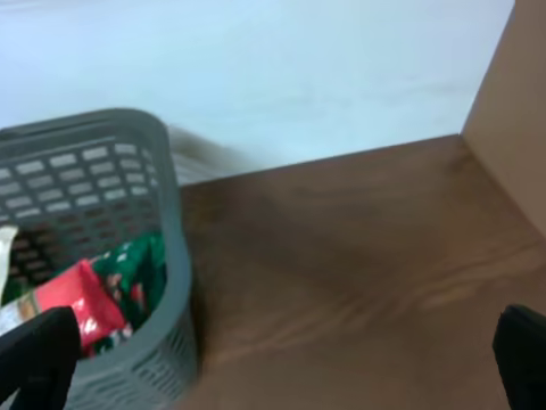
Judging by eye, pixel (271, 30) is 21.6 in from the camera.
Judging by eye, pixel (419, 81) is 26.3 in from the camera.
Judging by eye, pixel (271, 26) is 21.4 in from the camera.
